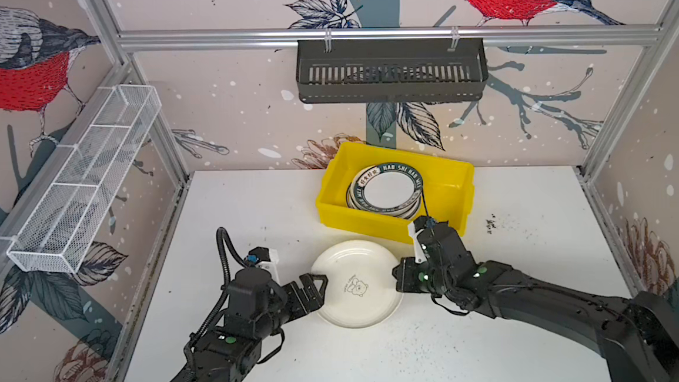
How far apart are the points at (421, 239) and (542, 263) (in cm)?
48.5
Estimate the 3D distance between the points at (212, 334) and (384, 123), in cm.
74.8
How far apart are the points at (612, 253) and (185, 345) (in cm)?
100.4
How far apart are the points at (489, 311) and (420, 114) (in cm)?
67.0
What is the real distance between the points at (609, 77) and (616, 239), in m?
0.424
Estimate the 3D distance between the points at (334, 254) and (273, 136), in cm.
46.1
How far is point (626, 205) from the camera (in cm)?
113.0
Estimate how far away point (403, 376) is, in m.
0.868
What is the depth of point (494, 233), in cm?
111.1
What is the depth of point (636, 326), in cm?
51.2
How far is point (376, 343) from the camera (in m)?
0.914
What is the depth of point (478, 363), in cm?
88.5
